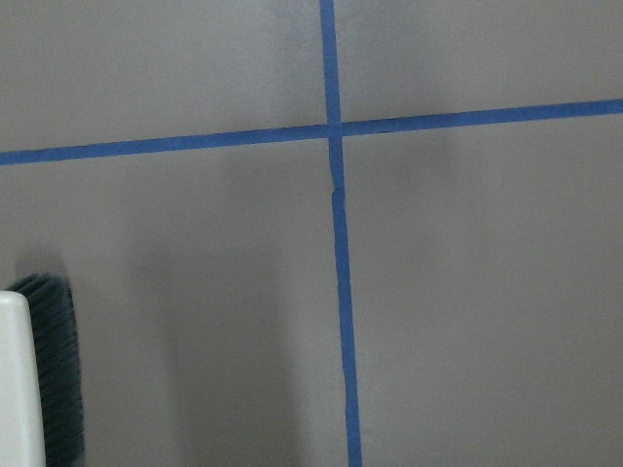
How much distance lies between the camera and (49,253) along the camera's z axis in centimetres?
34.3

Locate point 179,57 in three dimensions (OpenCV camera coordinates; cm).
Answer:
(-9.8, -12.8, 33.1)

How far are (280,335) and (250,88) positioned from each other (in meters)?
0.184

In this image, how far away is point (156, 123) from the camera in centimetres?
33.4

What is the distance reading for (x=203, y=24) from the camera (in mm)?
329

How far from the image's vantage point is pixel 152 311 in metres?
0.340

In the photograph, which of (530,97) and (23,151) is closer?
(530,97)

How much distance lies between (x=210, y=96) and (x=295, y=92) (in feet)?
0.205

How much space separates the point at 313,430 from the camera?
1.107ft

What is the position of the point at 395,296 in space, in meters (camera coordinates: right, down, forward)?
(0.061, 0.047, 0.330)

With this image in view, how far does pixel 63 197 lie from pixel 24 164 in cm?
3.9

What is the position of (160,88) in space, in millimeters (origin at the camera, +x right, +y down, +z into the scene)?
(-113, -107, 333)

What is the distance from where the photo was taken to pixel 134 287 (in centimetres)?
34.0

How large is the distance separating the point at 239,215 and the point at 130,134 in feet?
0.333

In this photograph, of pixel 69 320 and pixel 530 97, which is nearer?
pixel 530 97

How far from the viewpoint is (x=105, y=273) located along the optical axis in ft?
1.119

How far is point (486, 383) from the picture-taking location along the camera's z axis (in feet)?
1.079

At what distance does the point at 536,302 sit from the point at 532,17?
0.663 feet

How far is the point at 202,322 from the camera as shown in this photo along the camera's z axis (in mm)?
339
